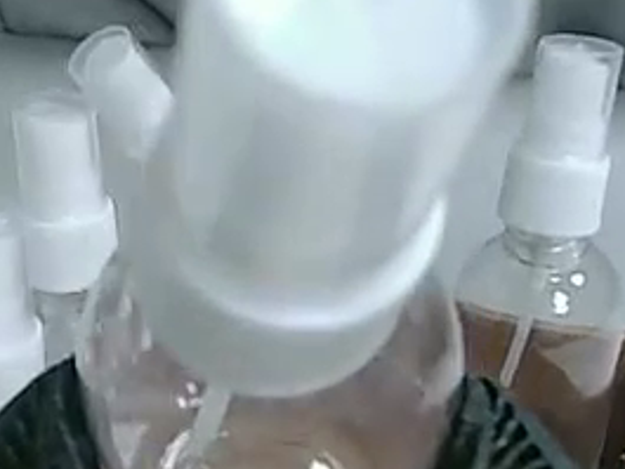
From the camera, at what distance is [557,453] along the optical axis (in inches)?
4.51

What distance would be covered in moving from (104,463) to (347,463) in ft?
0.10

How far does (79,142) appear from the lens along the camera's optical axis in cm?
22.6

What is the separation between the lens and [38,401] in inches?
4.86

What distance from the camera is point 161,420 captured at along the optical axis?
0.12 m

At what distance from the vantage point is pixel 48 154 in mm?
223

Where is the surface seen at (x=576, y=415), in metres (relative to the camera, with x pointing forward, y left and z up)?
(0.281, -0.069, -0.048)

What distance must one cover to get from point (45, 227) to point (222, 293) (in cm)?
13.0

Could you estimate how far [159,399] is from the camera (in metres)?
0.12

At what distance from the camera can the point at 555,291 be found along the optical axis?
9.99 inches

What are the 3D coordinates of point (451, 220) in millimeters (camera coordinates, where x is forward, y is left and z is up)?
(438, -57, 6)

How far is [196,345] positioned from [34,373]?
0.342 ft

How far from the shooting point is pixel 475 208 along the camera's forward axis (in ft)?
1.46

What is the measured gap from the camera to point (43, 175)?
22.4cm

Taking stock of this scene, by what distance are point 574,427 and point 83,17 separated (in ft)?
1.03

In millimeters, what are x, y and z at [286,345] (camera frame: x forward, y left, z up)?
(109, 3, -11)
